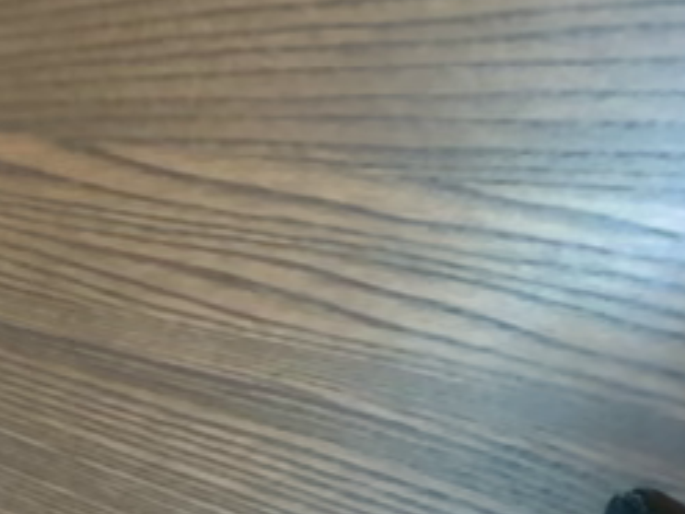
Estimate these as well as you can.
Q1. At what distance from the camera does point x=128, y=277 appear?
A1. 31.6 cm

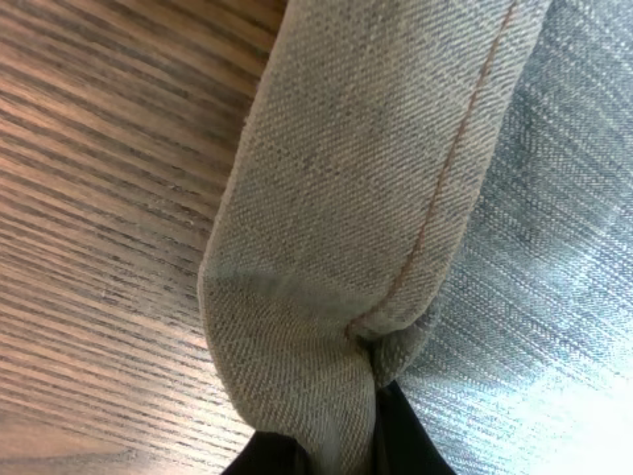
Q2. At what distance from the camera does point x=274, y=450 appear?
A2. 6.0 cm

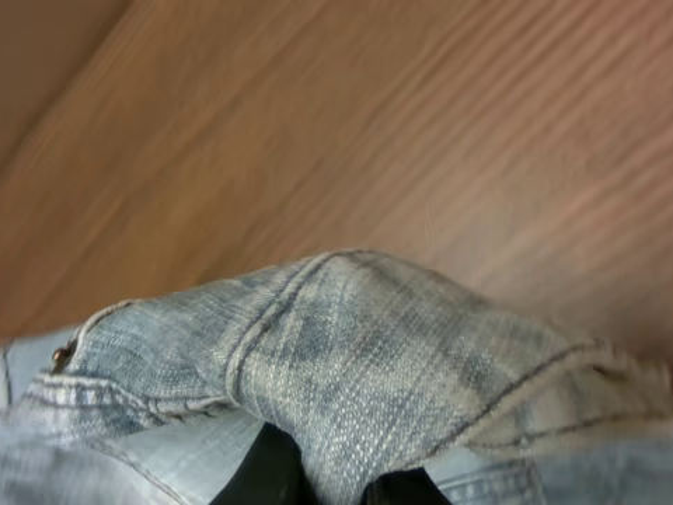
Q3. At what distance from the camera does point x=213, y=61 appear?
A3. 34.8 cm

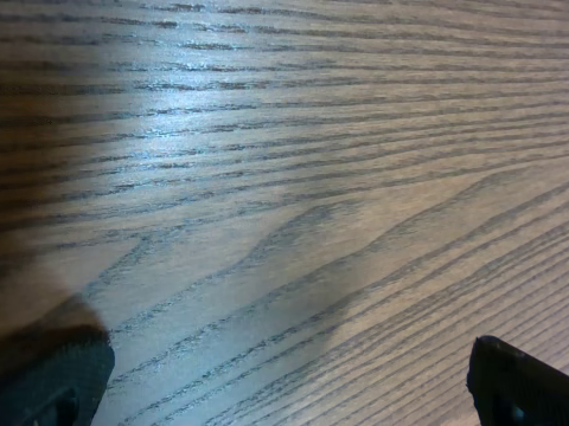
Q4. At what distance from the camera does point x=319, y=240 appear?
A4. 12.1 cm

